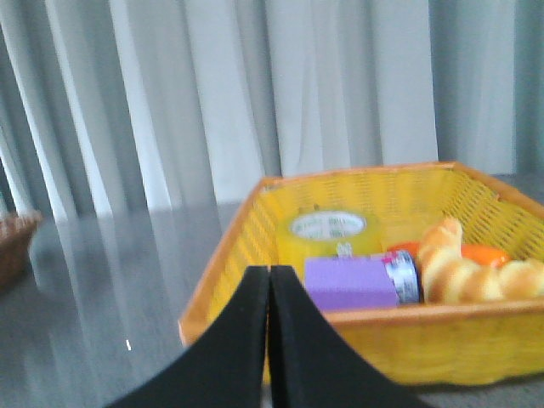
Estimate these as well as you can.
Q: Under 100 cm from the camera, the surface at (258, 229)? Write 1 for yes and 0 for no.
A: 1
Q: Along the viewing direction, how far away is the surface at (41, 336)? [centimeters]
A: 41.3 cm.
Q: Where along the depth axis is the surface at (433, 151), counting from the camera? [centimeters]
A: 72.6 cm.
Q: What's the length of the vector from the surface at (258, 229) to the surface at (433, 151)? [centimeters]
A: 39.9 cm.
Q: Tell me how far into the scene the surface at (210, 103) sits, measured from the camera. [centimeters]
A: 73.8 cm.
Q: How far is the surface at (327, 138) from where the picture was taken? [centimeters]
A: 73.9 cm.
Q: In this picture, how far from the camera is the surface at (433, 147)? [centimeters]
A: 72.4 cm.
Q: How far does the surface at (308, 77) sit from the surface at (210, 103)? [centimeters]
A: 17.7 cm.
